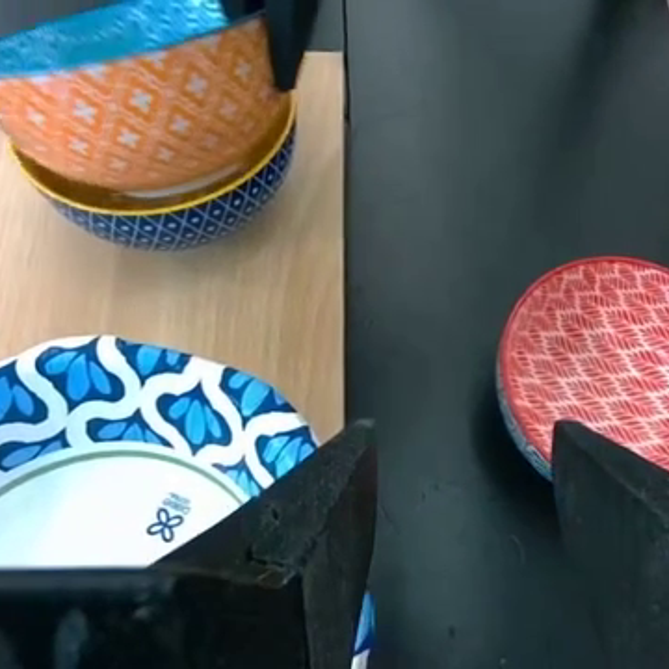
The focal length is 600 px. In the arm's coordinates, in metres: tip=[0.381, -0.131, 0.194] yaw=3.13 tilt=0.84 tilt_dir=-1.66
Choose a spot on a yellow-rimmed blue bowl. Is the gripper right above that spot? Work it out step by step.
Yellow-rimmed blue bowl: at (168, 207)
Going straight down, the gripper lands at: (400, 577)
Offset right in the picture ≈ -0.101 m
Offset up in the picture ≈ 0.127 m
Picture right, in the arm's axes = (cos(yaw), sin(yaw)) = (cos(3.13), sin(3.13)) = (-1.000, 0.012)
Picture up, in the arm's axes = (-sin(yaw), cos(yaw)) = (-0.012, -1.000)
Move = offset right × picture right + offset up × picture up = -0.101 × (-1.000, 0.012) + 0.127 × (-0.012, -1.000) = (0.099, -0.128) m
Target = tip + move = (0.381, -0.131) + (0.099, -0.128) = (0.480, -0.259) m
Distance to move = √(0.099² + (-0.128)²) = 0.162 m
Lined up (within 0.02 m)? 0.162 ≥ 0.02, so no
